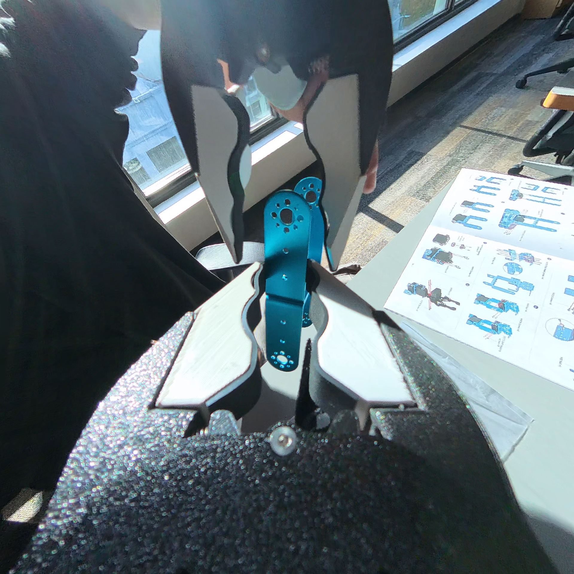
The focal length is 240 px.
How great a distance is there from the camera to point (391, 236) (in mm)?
1462

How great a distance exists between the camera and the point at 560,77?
2051 millimetres

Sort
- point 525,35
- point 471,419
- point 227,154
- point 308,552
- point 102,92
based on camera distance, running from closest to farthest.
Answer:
point 308,552
point 471,419
point 227,154
point 102,92
point 525,35

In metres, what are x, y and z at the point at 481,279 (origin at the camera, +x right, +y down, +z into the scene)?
(0.311, -0.012, 0.386)

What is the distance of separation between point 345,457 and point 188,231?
5.556 ft

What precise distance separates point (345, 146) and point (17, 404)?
0.398m

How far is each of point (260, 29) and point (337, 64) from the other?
0.033 m

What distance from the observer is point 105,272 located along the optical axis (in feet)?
1.044

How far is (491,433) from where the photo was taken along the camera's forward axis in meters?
0.281

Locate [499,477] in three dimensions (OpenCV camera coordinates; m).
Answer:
(0.044, 0.039, 0.049)

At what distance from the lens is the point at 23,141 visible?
236 millimetres

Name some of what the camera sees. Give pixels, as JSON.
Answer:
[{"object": "window", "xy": [155, 149]}]

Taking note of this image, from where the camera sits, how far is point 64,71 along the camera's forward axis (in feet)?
0.801

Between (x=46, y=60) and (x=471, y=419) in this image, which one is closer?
(x=471, y=419)

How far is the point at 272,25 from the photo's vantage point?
9.5cm

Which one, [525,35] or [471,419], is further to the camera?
[525,35]

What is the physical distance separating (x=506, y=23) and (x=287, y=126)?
347.1 cm

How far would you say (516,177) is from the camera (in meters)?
0.500
